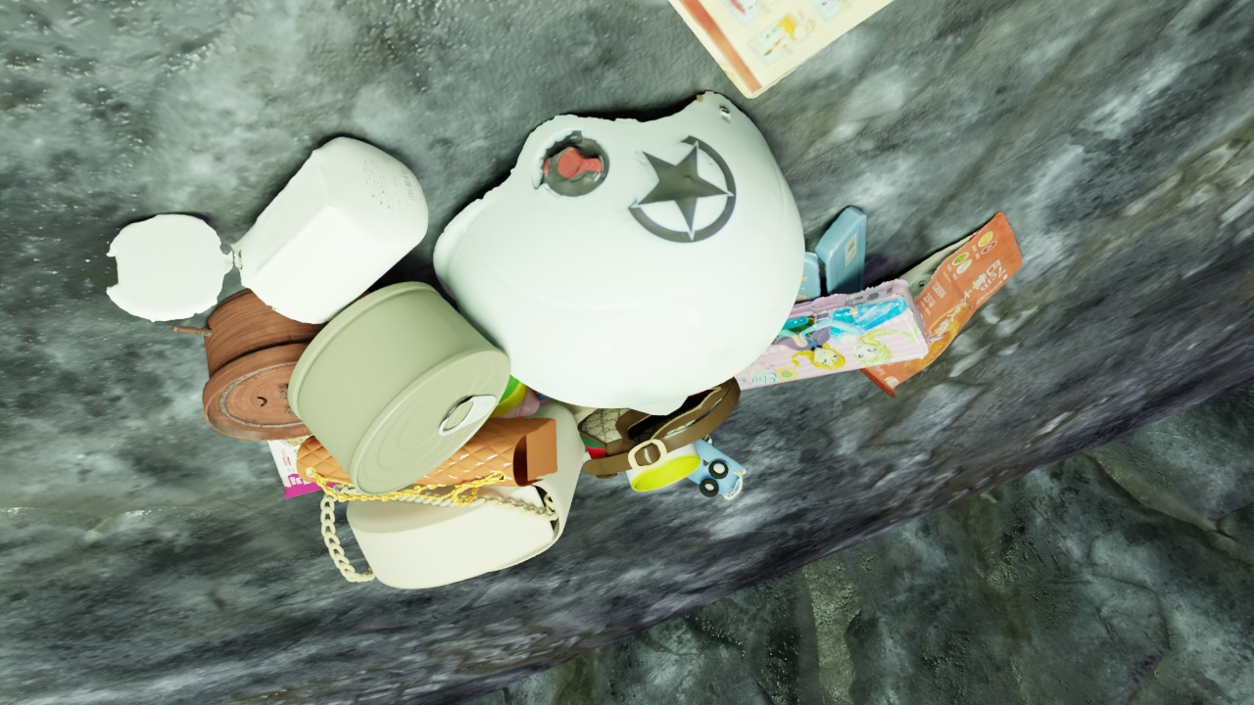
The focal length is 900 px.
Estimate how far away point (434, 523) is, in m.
0.785
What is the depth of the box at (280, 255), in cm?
52.7
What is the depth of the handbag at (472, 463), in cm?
70.5
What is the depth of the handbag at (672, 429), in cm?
84.3
